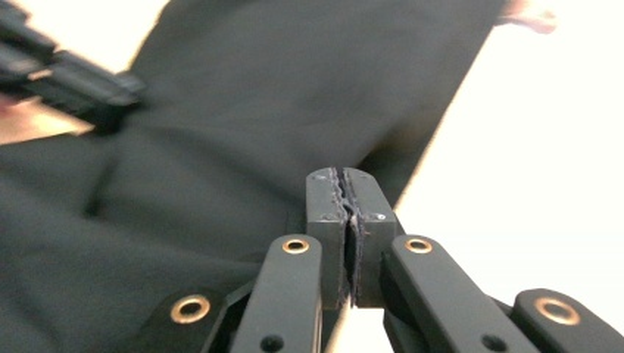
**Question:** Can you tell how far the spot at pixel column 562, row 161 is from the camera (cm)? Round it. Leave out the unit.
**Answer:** 17

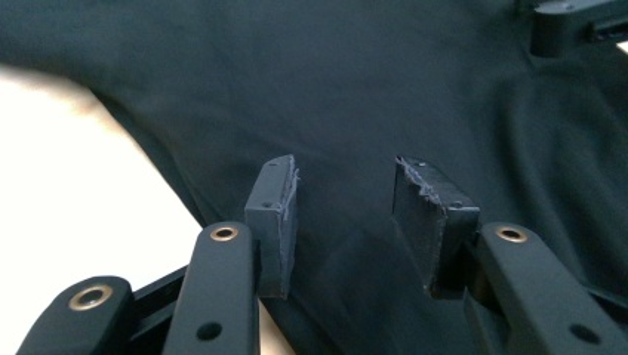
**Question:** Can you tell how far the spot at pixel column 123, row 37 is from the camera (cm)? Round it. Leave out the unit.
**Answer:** 14

